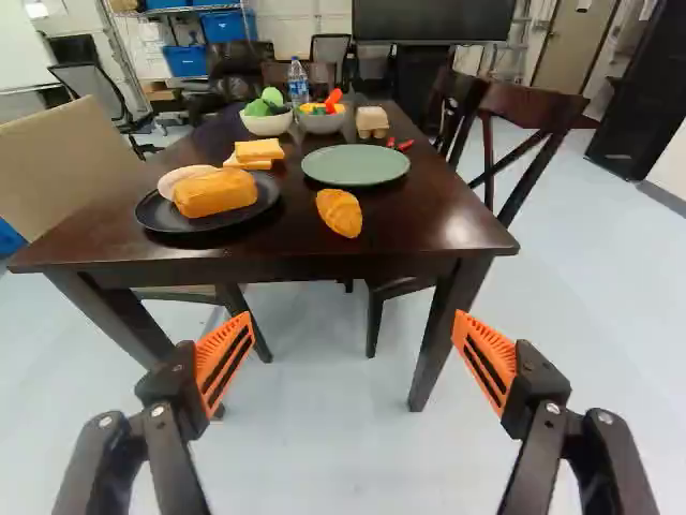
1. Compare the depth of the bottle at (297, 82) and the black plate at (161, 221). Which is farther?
the bottle
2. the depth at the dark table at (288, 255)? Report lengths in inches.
15.0 inches
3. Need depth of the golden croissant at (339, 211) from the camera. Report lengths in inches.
15.9 inches
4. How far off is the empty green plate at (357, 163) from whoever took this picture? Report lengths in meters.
0.645 meters
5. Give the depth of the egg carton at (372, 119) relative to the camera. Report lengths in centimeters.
77.7 centimeters
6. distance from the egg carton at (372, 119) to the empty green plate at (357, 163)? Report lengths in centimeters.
23.6 centimeters
